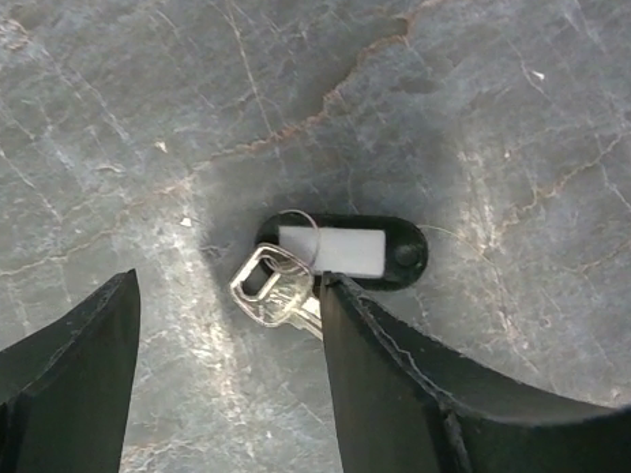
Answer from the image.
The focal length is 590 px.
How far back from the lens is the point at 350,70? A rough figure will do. 16 centimetres
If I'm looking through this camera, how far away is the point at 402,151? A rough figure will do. 17 centimetres
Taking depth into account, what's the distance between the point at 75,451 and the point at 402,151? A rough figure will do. 11 centimetres
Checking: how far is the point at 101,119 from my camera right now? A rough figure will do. 17 centimetres
